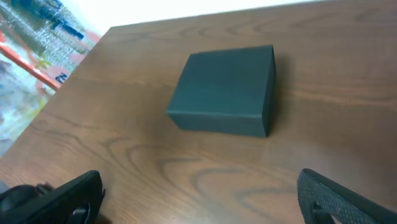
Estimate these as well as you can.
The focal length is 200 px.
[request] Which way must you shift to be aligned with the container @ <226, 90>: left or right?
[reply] right
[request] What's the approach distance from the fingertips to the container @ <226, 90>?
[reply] 30.8 centimeters
